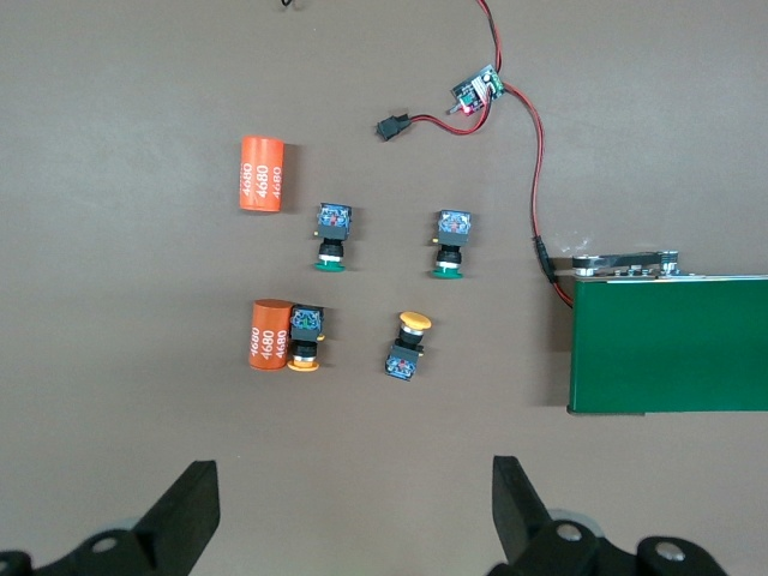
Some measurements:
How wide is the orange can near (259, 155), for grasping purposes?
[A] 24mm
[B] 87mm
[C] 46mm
C
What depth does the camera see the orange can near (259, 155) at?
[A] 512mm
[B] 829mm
A
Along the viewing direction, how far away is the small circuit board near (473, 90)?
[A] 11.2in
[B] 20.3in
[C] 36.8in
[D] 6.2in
B
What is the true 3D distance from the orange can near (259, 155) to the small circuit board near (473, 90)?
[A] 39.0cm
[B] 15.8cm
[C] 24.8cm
C
